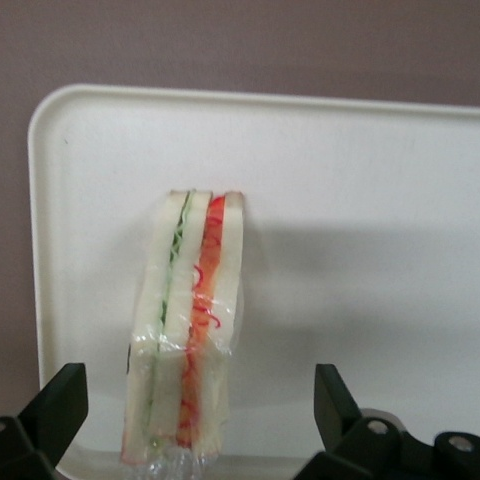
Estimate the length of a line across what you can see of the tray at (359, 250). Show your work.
Actual size ~ 24.3 cm
Edges: (279, 456), (301, 98)
Size in pixels = sqrt((301 - 279)**2 + (456 - 98)**2) = 359 px
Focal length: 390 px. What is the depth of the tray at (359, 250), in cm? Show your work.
Distance = focal length * actual size / size in pixels = 390 * 24.3 / 359 = 26.4 cm
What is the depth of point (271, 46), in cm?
22.7
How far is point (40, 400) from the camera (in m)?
0.119
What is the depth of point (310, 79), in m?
0.230
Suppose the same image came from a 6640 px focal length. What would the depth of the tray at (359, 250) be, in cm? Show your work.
Distance = focal length * actual size / size in pixels = 6640 * 24.3 / 359 = 449.4 cm
